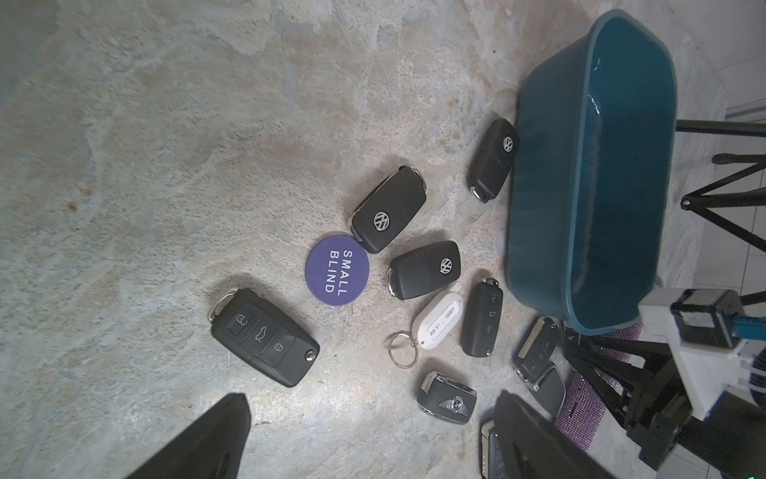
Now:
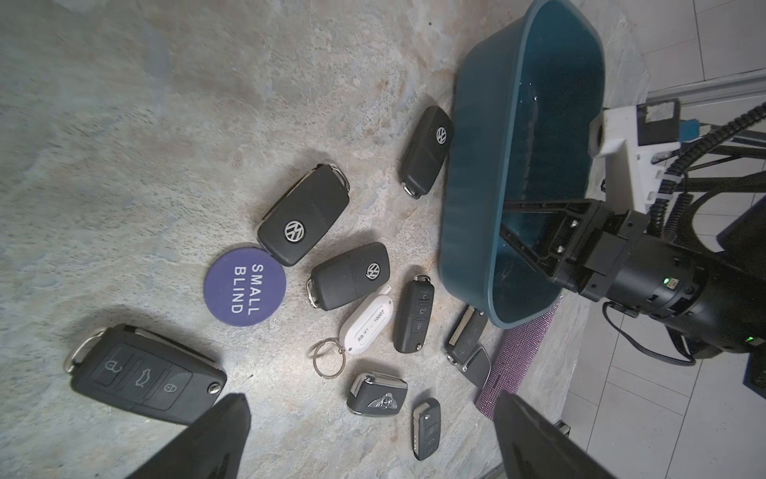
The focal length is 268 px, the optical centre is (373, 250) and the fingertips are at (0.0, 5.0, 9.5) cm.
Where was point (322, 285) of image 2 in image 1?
[400, 274]
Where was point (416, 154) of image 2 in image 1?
[485, 160]
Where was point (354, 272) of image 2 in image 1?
[429, 264]
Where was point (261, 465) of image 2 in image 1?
[337, 450]
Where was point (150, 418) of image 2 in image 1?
[260, 374]
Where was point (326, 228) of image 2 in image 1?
[405, 224]
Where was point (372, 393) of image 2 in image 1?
[443, 392]
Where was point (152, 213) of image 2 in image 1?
[275, 201]
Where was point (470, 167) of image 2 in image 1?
[537, 172]
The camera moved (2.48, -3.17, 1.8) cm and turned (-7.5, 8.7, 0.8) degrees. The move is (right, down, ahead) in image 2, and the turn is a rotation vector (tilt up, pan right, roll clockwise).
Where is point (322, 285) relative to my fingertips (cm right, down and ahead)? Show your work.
Match in image 1: (400, 274)
Lens distortion: small
With the camera's turn undone = (400, 274) rotated by (7.5, -8.7, -0.8) degrees = (359, 239)
Parallax in y = 239 - 285 = -46 px
Pixels from centre = 239 - 250 = -11 px
Depth = (focal length * move down - pixels from centre * move ahead) / parallax = (268 * (-3.17) - (-11) * 1.8) / (-46) = (-849.56 - (-19.8)) / (-46) = -829.76 / (-46) = 18.0 cm
Right of the camera: about -3.4 cm
Down from the camera: about 2.2 cm
Offset = (right, down, depth) - fingertips = (-3.4, 2.2, 18.0) - (0.0, 5.0, 9.5) = (-3.4, -2.8, 8.5) cm
Would the fingertips close on that exact spot? no
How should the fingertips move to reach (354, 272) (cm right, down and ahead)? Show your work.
Match in image 1: (429, 264)
Lens distortion: small
With the camera's turn undone = (429, 264) rotated by (7.5, -8.7, -0.8) degrees = (387, 228)
Parallax in y = 228 - 272 = -44 px
Pixels from centre = 228 - 250 = -22 px
Depth = (focal length * move down - pixels from centre * move ahead) / parallax = (268 * (-3.17) - (-22) * 1.8) / (-44) = (-849.56 - (-39.6)) / (-44) = -809.96 / (-44) = 18.4 cm
Right of the camera = (x - centre x) * depth / focal length = (354 - 373) * 18.4 / 268 = -1.3 cm
Down from the camera = (y - centre y) * depth / focal length = (272 - 250) * 18.4 / 268 = 1.5 cm
Offset = (right, down, depth) - fingertips = (-1.3, 1.5, 18.4) - (0.0, 5.0, 9.5) = (-1.3, -3.5, 8.9) cm
Would the fingertips close on that exact spot? no
